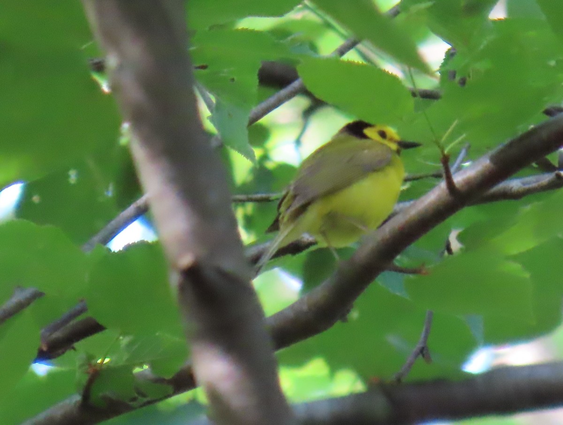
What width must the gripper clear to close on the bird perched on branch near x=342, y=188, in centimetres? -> 6.0 centimetres
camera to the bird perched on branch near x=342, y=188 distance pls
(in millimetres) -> 688 millimetres
